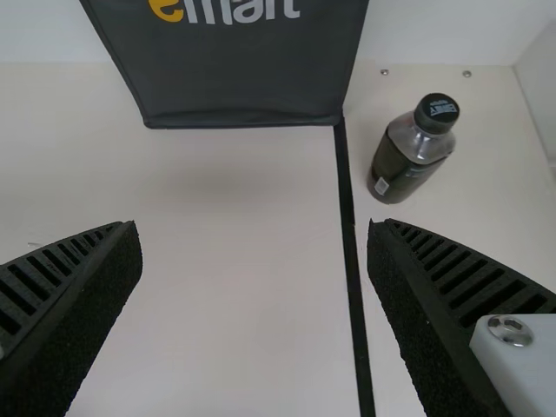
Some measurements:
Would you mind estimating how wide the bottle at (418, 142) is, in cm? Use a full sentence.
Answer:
A gripper closing on the bottle at (418, 142) needs an opening of about 7.3cm.
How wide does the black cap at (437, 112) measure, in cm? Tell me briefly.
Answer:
The true width of the black cap at (437, 112) is 3.8cm.
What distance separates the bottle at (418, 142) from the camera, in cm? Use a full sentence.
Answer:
By my estimate, the bottle at (418, 142) is 35.9cm from the camera.
